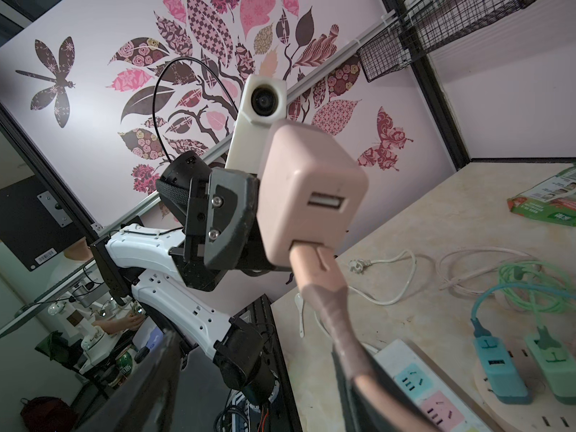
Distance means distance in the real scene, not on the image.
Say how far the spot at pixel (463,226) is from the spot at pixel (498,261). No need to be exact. 0.12 m
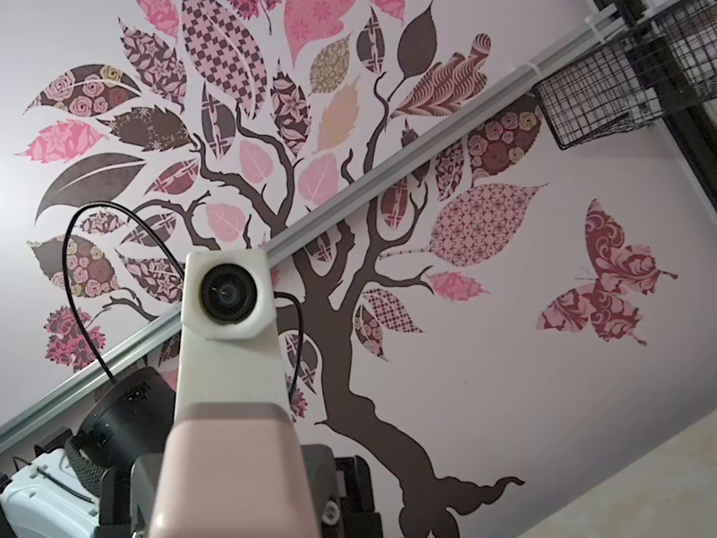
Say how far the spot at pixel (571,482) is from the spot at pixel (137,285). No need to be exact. 0.63 m
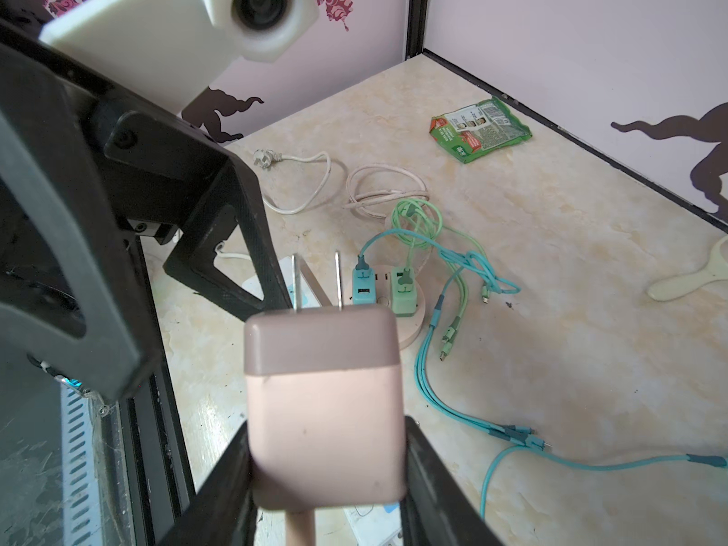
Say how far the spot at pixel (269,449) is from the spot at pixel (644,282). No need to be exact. 0.50 m
